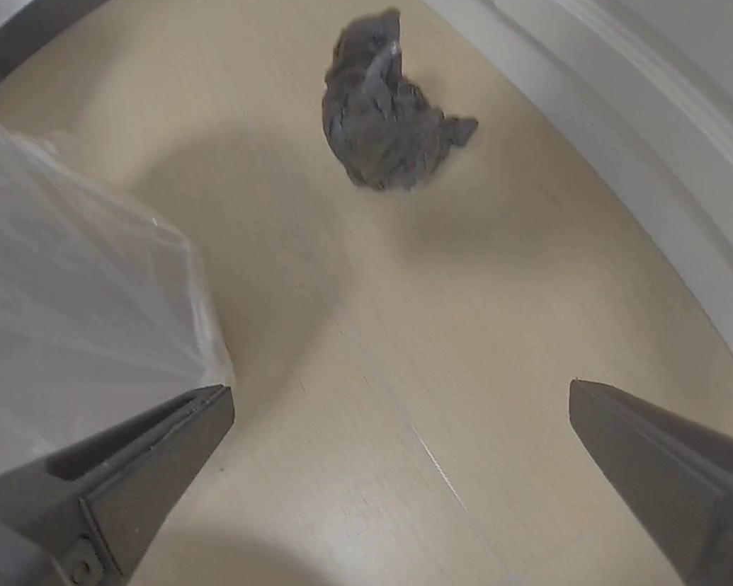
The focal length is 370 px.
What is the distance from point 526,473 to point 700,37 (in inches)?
12.21

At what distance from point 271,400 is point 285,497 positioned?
78 millimetres

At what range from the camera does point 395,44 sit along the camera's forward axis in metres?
0.160

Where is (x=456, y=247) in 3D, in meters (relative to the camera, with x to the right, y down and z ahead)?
(0.075, -0.037, 0.299)

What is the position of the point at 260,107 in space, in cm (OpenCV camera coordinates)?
(-12.0, -19.7, 35.8)

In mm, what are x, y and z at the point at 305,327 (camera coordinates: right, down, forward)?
(-50, 29, 304)

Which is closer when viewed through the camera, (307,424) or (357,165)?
(357,165)

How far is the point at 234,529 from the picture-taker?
277 millimetres

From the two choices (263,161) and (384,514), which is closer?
(384,514)

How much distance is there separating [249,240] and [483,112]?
0.849 feet

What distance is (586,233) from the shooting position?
28.3cm

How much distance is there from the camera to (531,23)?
221 millimetres

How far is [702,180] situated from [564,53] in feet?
0.459

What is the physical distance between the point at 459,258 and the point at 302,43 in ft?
1.057

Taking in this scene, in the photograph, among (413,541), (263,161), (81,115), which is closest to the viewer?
(413,541)

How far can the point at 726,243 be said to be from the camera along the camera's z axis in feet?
0.607

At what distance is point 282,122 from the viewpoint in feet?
1.146

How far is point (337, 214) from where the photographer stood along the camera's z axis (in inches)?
12.56

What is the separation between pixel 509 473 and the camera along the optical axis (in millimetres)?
259

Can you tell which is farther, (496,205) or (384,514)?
(496,205)

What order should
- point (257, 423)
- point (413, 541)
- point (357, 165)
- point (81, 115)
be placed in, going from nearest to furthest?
point (357, 165) < point (413, 541) < point (257, 423) < point (81, 115)

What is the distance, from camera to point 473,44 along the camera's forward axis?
0.334 metres

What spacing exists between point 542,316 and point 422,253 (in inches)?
4.39
